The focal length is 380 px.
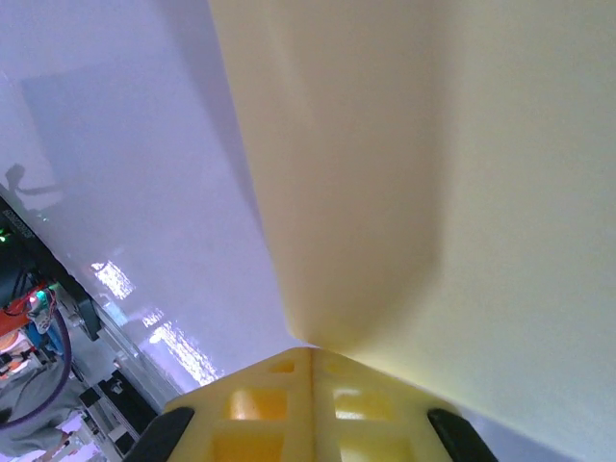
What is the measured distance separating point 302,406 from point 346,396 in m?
0.011

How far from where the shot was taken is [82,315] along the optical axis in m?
0.300

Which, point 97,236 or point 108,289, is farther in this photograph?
point 108,289

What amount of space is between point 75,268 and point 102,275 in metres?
0.062

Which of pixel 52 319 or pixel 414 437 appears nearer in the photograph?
pixel 414 437

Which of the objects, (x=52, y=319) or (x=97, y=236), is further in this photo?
(x=52, y=319)

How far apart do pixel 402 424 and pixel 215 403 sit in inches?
1.26

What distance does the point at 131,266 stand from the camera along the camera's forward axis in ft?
0.594

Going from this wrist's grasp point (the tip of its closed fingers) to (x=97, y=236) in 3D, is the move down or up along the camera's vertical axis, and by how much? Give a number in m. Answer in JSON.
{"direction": "up", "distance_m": 0.031}

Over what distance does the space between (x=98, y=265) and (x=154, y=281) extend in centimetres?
7.7

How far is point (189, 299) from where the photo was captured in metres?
0.153

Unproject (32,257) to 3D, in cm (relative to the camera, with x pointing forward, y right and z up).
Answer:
(31.3, -22.9, -2.2)

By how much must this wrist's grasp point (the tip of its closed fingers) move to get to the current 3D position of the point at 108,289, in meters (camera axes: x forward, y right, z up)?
(0.142, -0.126, -0.003)

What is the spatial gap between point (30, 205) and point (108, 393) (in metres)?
0.179

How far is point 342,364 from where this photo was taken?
3.20 inches

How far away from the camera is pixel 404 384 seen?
72 mm

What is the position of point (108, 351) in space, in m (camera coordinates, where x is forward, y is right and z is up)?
(0.350, -0.185, -0.113)

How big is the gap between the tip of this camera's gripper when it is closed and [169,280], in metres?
0.086

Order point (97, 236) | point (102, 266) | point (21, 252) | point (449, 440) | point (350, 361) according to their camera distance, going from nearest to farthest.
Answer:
point (449, 440) → point (350, 361) → point (97, 236) → point (102, 266) → point (21, 252)

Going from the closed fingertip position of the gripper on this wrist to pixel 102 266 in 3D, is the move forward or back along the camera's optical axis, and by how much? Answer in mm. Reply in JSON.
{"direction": "forward", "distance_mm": 124}

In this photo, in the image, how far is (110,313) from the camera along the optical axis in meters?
0.267

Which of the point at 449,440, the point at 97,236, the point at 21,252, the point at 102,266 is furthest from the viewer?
the point at 21,252

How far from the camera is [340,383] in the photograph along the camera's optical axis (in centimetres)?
7.3

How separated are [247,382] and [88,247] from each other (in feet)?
0.616

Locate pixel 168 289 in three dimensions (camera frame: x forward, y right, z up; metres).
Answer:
(0.162, -0.059, -0.025)

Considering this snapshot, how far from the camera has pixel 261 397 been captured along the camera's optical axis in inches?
2.84

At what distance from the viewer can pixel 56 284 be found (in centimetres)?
30.4
